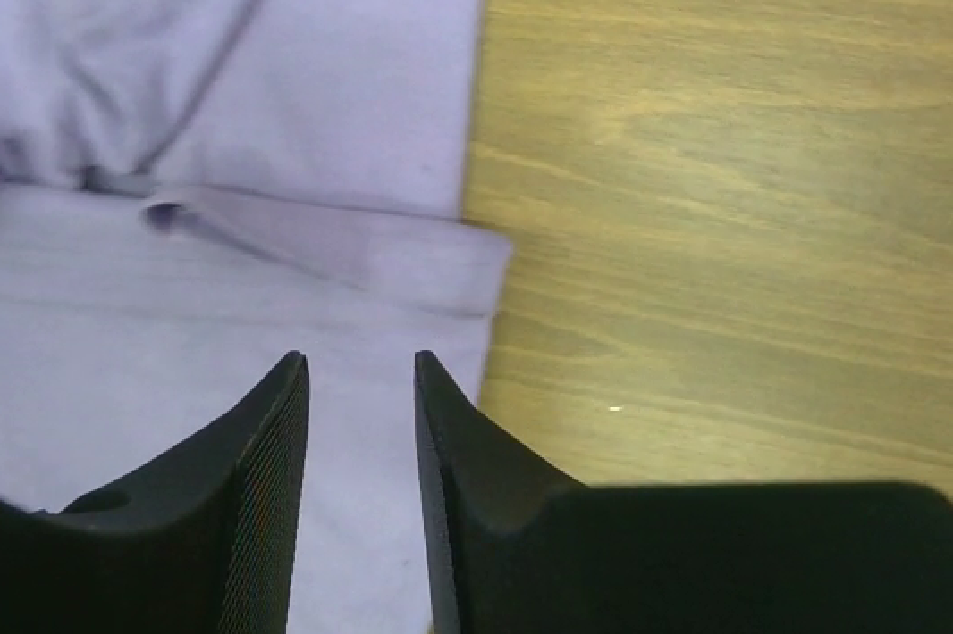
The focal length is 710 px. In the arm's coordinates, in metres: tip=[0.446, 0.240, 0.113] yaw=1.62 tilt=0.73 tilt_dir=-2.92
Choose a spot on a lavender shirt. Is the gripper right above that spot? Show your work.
Lavender shirt: pixel (131, 22)
Spot straight below the gripper: (406, 297)
Offset right in the picture ~ -0.089 m
Offset up in the picture ~ 0.087 m
Picture right, in the arm's axes = (cos(yaw), sin(yaw)) = (cos(1.62), sin(1.62)) = (-0.049, 0.999)
Picture up, in the arm's axes = (-sin(yaw), cos(yaw)) = (-0.999, -0.049)
Move = offset right * picture right + offset up * picture up = -0.089 * (-0.049, 0.999) + 0.087 * (-0.999, -0.049) = (-0.083, -0.093) m
Target = tip + move = (0.446, 0.240) + (-0.083, -0.093) = (0.363, 0.147) m
Length of the move = sqrt((-0.083)**2 + (-0.093)**2) = 0.125 m
Lined up (within 0.02 m)? 0.125 >= 0.02, so no
